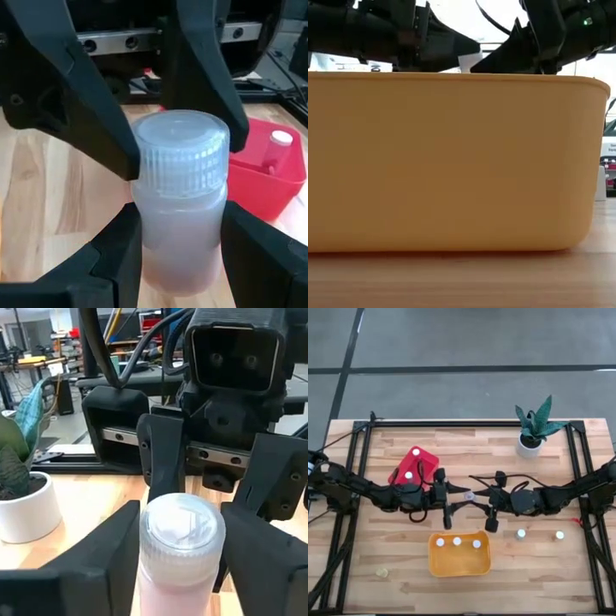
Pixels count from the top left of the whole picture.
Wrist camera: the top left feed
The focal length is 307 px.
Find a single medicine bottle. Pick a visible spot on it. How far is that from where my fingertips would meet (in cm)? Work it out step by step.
Where the fingertips would meet: at (187, 217), depth: about 10.9 cm
Single medicine bottle: at (181, 202), depth: about 8.8 cm
Ahead = object depth - fingertip depth = 8.8 - 10.9 = -2.1 cm
Right of the fingertips: about -0.4 cm
Down from the fingertips: about -0.8 cm
Distance = sqrt(ahead^2 + right^2 + down^2) = sqrt((-2.1)^2 + (-0.4)^2 + (-0.8)^2) = 2.3 cm
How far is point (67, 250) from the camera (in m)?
0.29
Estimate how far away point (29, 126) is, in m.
0.13
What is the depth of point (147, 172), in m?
0.09
